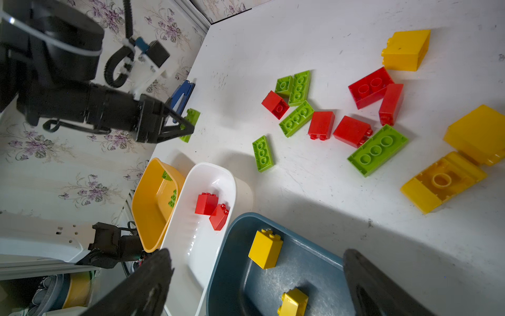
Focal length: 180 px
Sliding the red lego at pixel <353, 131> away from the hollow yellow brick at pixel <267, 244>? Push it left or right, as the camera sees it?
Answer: right
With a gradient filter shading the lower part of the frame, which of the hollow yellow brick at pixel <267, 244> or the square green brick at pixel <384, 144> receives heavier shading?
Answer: the hollow yellow brick
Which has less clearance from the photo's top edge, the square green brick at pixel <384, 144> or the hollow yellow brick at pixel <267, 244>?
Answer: the square green brick
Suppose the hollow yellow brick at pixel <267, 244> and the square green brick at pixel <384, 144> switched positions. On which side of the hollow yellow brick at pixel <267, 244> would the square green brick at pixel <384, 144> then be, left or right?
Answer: left
